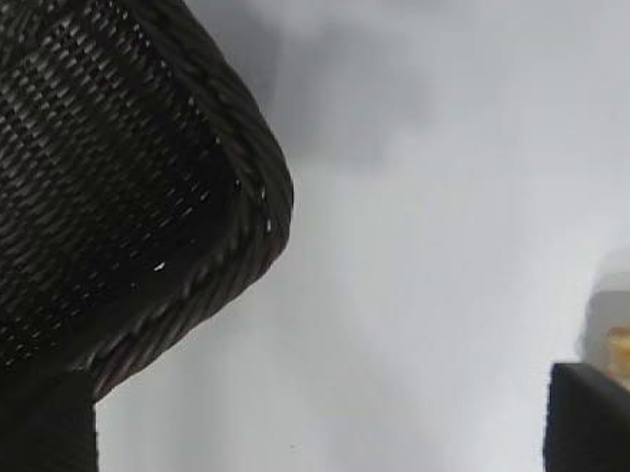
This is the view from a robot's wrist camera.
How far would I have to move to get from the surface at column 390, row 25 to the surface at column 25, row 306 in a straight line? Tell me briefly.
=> About 21.9 cm, straight-line.
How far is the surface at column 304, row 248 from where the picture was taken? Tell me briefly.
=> Close to 34.1 cm.
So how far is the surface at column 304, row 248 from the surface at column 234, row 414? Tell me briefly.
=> roughly 8.5 cm
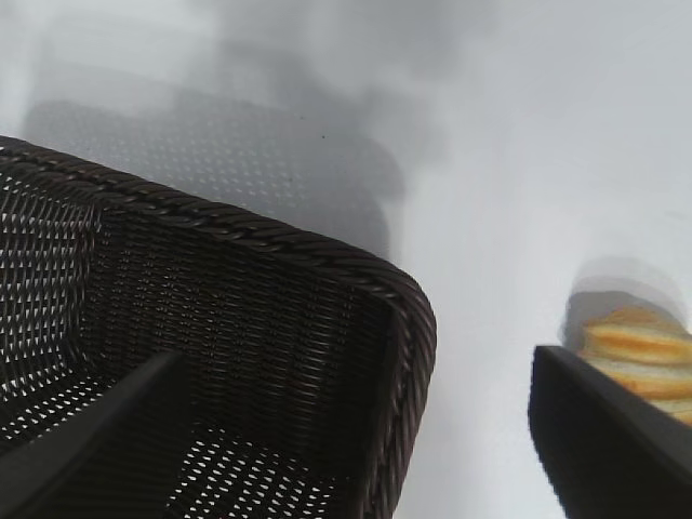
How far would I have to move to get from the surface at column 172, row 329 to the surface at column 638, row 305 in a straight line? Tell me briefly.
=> About 28.2 cm, straight-line.
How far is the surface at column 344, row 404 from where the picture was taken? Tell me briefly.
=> Close to 33.8 cm.
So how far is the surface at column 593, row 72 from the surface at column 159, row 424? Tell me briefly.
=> roughly 29.6 cm
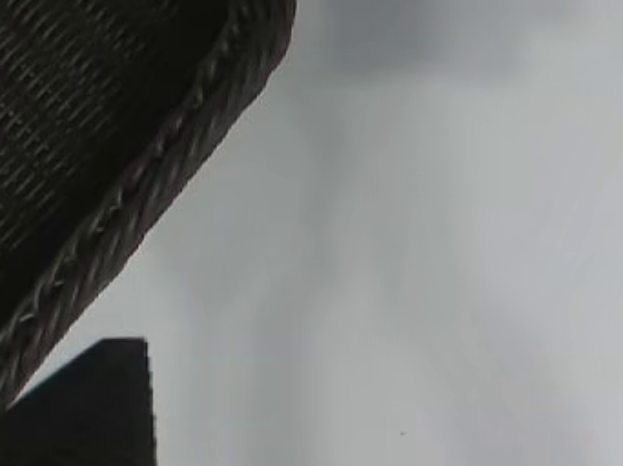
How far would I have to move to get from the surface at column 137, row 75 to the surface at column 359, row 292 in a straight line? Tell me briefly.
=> About 11.9 cm, straight-line.
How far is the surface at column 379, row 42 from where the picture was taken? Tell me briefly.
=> Close to 34.1 cm.
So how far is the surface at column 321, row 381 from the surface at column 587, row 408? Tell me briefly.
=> roughly 9.7 cm
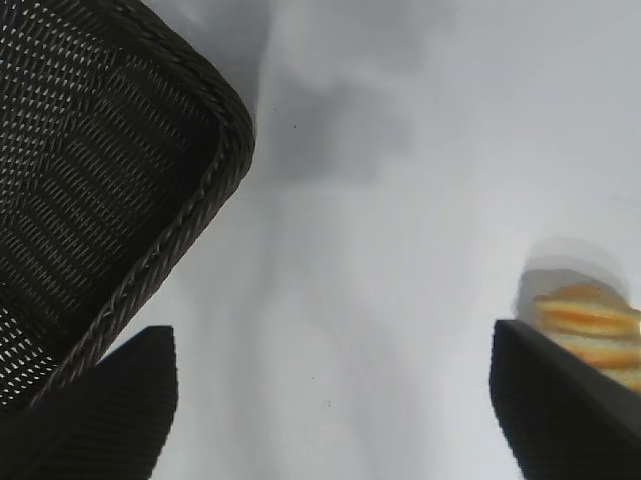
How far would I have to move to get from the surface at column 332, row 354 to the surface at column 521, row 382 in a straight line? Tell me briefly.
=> About 24.0 cm, straight-line.
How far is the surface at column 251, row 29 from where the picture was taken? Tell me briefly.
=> Close to 35.7 cm.
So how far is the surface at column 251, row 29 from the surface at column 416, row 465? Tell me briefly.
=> roughly 30.8 cm
